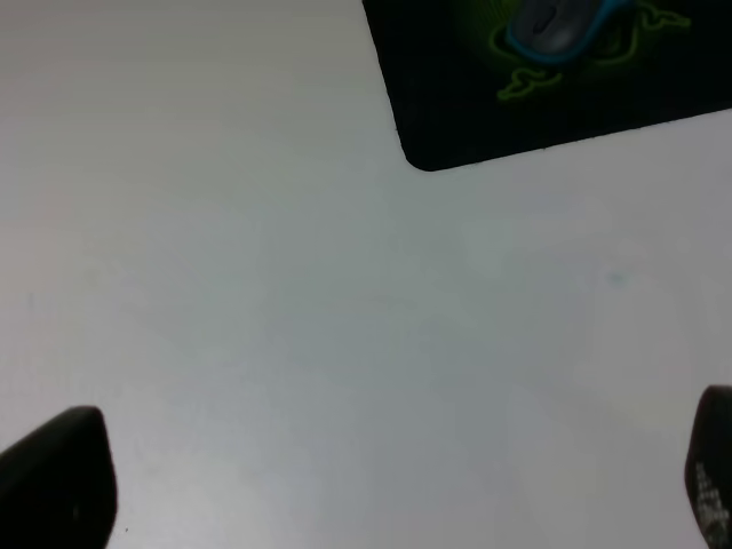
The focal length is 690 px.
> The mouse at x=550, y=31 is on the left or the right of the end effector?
Right, I think.
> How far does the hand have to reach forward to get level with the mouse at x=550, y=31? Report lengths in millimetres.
402 mm ahead.
